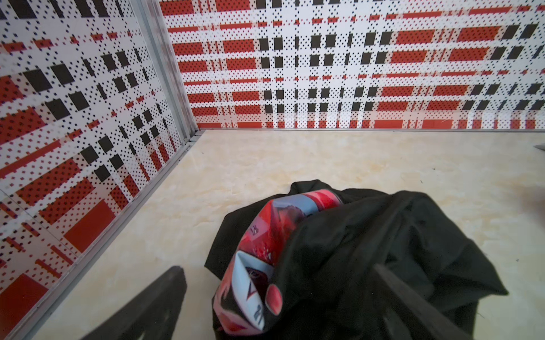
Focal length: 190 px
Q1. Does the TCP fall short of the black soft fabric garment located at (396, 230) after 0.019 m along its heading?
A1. Yes.

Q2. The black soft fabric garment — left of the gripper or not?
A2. No.

